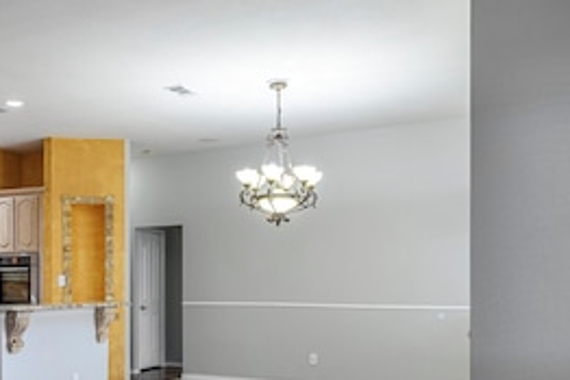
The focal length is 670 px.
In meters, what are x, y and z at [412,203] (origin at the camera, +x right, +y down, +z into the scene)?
(1.32, 0.18, 7.74)

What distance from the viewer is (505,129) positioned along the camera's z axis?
11.5 feet

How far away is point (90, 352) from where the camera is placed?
19.2 ft

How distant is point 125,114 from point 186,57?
174cm

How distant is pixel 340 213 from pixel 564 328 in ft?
15.8

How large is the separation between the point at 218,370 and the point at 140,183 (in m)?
2.76

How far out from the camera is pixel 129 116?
22.1ft

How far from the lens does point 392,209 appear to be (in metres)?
7.81

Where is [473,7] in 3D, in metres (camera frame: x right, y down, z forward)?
(0.87, -0.86, 3.69)

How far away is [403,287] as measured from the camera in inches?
302

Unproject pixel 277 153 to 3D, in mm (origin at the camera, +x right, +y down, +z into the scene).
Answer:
(-136, -412, 8200)

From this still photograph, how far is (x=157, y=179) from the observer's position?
29.6 feet

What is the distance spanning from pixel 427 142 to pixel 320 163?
3.86 ft

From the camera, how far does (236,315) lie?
836 cm

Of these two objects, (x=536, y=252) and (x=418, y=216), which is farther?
(x=418, y=216)

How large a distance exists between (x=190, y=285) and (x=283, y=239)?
142 cm

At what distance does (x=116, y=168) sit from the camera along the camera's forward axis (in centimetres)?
765

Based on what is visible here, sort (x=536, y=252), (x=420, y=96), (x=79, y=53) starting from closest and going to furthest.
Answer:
(x=536, y=252)
(x=79, y=53)
(x=420, y=96)

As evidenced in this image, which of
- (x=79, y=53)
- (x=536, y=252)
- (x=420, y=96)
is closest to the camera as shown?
(x=536, y=252)

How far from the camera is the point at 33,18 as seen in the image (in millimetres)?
4233

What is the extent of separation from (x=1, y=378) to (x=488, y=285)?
3.53 meters

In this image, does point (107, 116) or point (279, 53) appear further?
point (107, 116)
